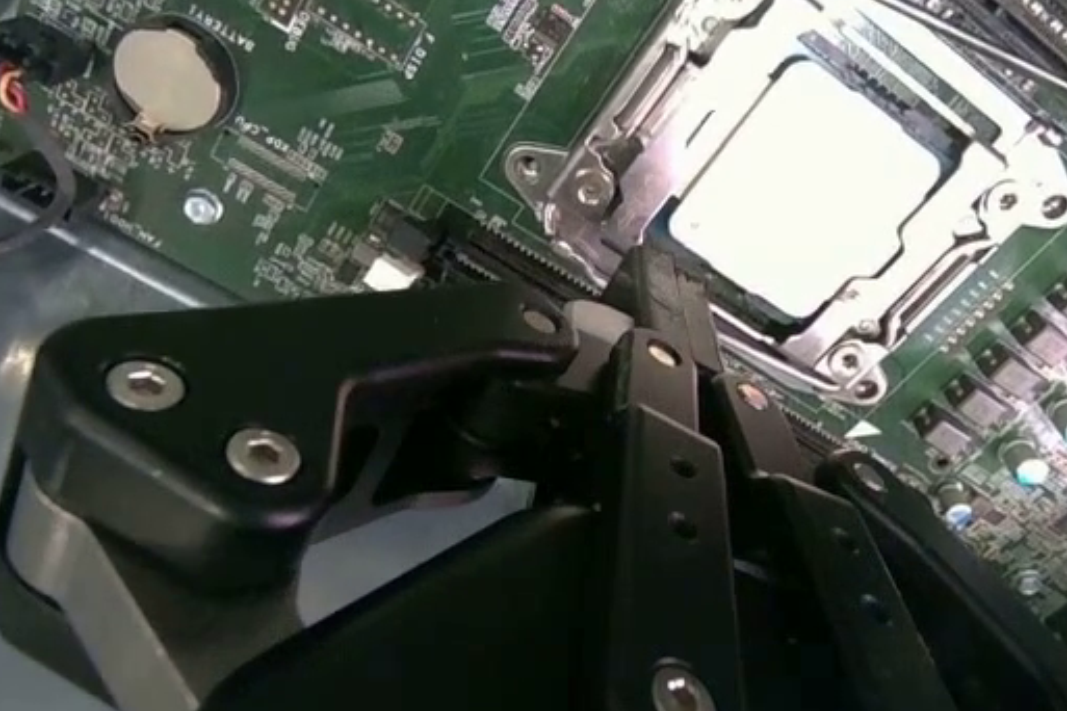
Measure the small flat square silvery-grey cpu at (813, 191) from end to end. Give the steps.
True size: about 4.4 cm
Endpoints: (743, 286), (877, 106)
Size in the image = sqrt((877 - 743)^2 + (286 - 106)^2) = 224 px
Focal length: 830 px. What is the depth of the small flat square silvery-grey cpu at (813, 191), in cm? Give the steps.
Depth = focal length * true size / size in the image = 830 * 4.4 / 224 = 16.3 cm
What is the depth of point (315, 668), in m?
0.061
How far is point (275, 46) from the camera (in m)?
0.159
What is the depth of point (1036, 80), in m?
0.158
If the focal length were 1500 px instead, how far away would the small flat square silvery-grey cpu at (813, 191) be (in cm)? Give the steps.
Depth = focal length * true size / size in the image = 1500 * 4.4 / 224 = 29.5 cm
